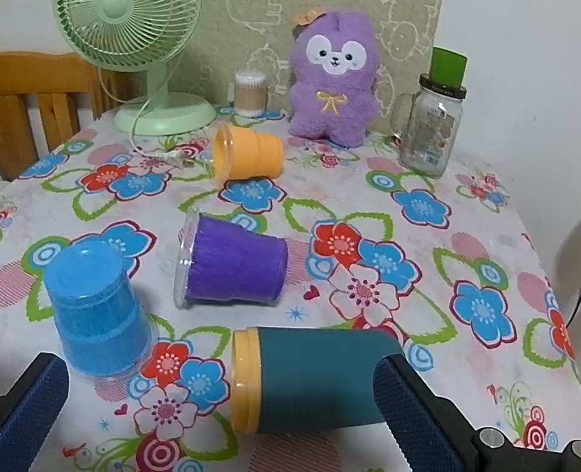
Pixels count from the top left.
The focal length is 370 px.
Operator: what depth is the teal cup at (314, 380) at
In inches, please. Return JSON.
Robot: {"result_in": 7.8}
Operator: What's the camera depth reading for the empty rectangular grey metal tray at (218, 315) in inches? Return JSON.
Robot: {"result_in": null}
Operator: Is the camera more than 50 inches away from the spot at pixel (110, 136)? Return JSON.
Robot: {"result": false}
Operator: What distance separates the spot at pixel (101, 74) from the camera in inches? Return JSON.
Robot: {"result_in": 23.9}
